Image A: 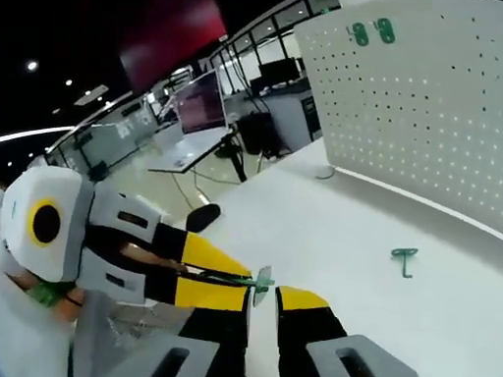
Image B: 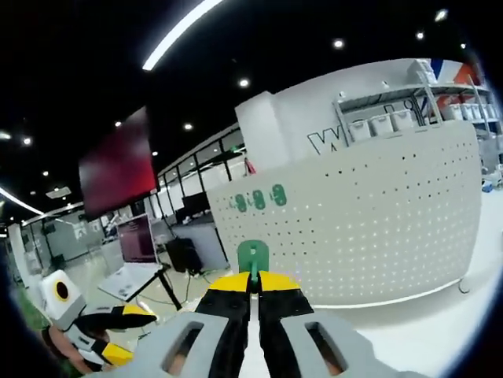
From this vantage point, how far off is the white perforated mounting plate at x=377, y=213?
24.0 centimetres
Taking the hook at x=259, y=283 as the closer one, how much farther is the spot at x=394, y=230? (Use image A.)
16.9 centimetres
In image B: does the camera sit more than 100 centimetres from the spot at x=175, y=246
yes
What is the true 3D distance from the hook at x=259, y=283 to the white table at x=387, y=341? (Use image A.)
20.1 centimetres
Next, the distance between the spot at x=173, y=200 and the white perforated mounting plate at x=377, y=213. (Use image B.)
575.9 centimetres
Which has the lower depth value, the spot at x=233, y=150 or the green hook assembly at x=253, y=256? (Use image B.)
the green hook assembly at x=253, y=256
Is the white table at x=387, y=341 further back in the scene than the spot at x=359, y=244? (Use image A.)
no
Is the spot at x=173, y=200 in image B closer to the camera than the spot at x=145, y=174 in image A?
no
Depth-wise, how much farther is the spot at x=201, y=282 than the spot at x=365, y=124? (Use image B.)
42.2 centimetres
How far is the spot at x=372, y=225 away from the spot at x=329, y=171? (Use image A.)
21.9 centimetres
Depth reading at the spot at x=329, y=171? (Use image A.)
50.9 centimetres
